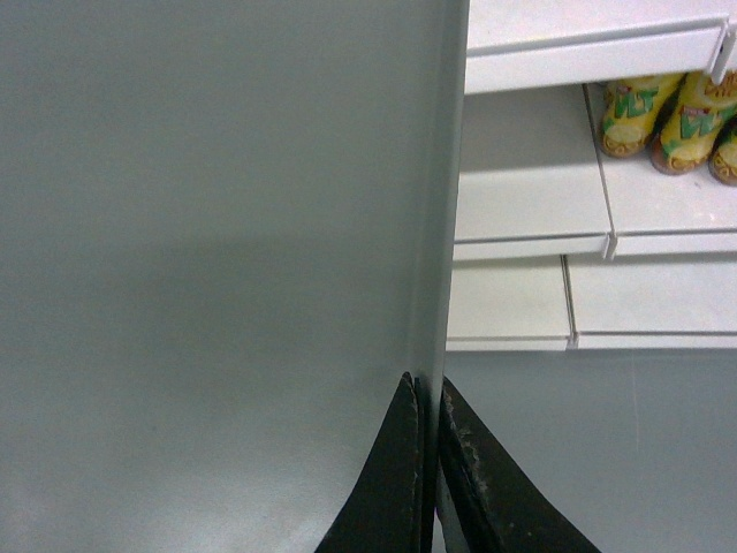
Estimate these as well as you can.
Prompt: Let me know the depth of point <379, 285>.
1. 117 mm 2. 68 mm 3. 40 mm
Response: 1.

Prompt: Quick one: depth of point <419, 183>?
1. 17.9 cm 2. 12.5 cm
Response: 2.

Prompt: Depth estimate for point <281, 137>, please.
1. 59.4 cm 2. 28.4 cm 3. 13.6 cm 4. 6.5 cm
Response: 3.

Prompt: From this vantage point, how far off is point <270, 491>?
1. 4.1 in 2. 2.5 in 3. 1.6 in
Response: 1.

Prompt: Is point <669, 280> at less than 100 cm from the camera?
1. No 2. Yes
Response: 2.

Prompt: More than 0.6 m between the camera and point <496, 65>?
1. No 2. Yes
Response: 1.

